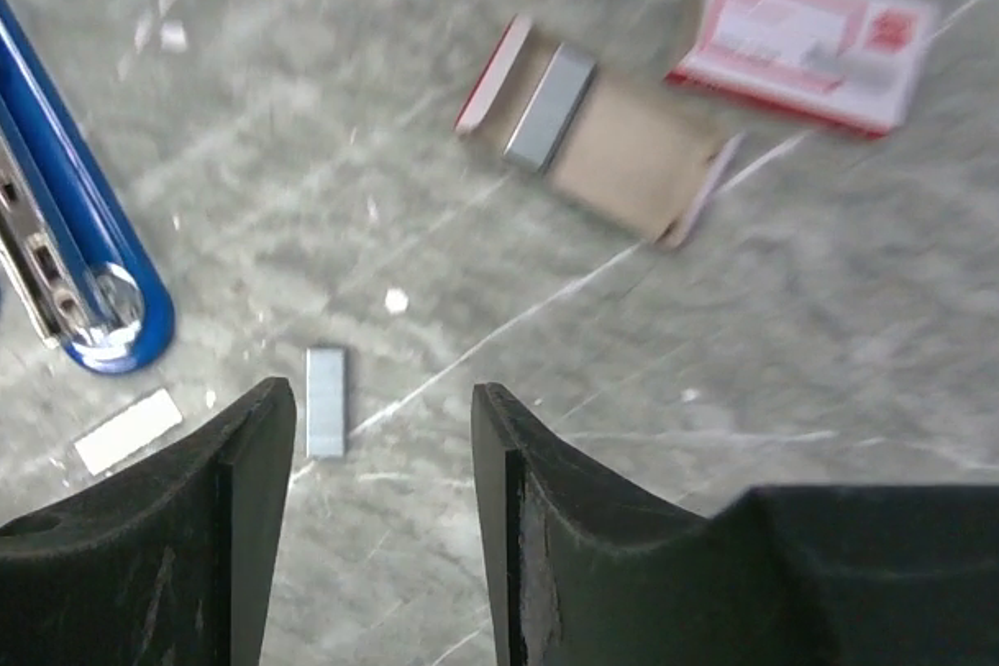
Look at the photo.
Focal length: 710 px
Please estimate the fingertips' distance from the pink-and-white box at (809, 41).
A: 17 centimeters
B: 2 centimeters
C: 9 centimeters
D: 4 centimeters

A

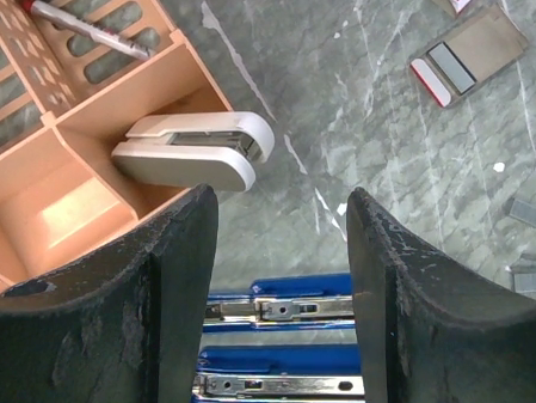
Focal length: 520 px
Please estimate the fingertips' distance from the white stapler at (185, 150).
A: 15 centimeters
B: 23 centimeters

A

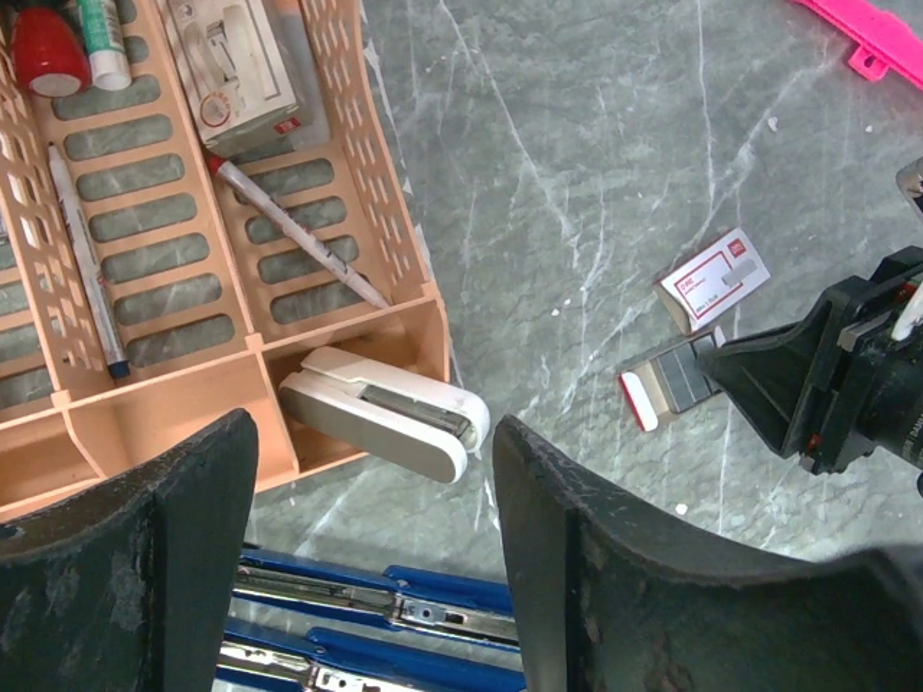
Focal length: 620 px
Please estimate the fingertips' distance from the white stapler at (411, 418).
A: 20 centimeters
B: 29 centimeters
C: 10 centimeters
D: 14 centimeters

D

